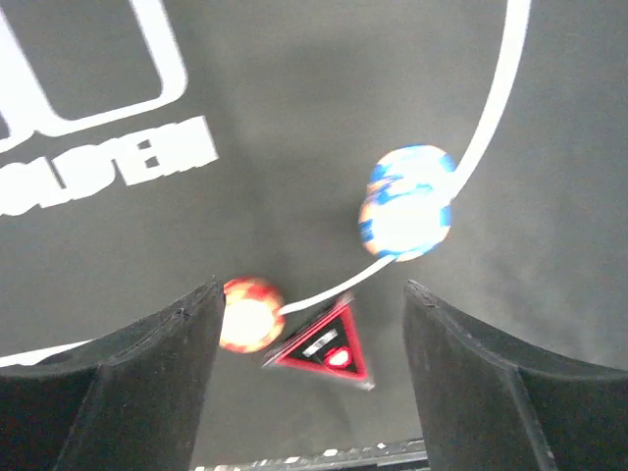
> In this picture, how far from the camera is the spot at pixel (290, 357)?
About 9.3 inches from the camera.
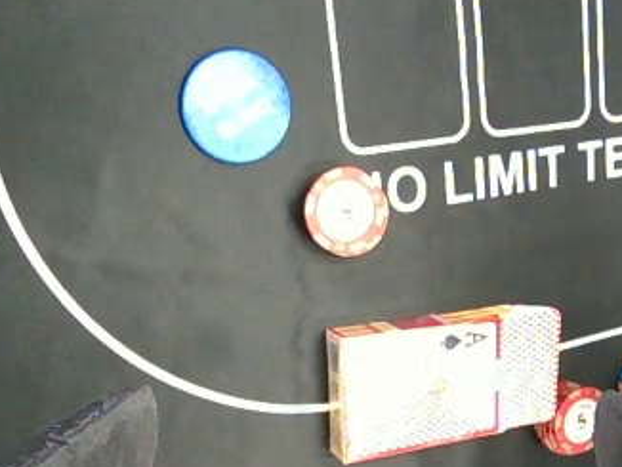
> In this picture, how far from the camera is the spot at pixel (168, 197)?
About 13.3 inches from the camera.
